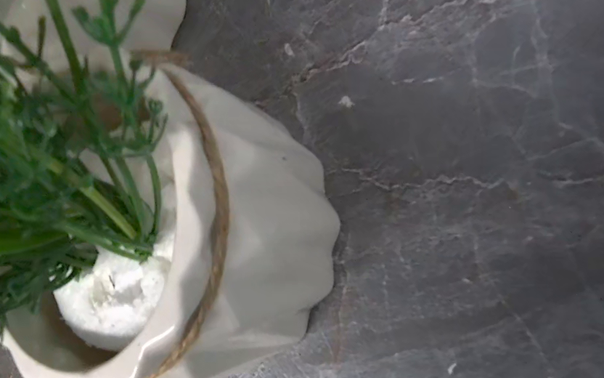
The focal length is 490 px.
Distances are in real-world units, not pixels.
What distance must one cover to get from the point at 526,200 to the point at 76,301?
5.00 inches

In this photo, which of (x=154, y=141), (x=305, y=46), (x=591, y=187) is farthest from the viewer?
(x=305, y=46)

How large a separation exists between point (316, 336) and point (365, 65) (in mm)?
86

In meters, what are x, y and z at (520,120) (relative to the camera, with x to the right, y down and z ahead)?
(0.058, -0.016, 0.157)

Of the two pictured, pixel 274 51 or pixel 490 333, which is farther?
pixel 274 51

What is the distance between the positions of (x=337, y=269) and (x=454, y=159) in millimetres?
46

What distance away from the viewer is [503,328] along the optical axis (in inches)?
5.84

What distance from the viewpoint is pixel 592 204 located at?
14.7 cm

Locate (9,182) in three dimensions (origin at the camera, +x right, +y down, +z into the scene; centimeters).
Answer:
(-5.1, -0.2, 7.7)

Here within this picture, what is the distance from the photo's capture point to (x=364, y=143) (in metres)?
0.172

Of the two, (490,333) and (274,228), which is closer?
(274,228)

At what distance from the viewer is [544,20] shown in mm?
159

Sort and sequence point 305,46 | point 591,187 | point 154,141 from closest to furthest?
point 154,141
point 591,187
point 305,46

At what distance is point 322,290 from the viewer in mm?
159

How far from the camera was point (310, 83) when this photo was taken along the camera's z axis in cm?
18.4

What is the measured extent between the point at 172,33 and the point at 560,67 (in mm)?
136

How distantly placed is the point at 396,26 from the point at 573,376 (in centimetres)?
10.8

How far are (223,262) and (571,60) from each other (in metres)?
0.108

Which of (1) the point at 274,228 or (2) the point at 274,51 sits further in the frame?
(2) the point at 274,51

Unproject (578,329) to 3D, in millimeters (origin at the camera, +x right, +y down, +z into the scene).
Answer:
(70, 35, 143)

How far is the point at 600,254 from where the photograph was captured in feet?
0.473

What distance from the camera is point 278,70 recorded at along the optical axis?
0.189 m

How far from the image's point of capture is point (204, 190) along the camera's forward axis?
103mm
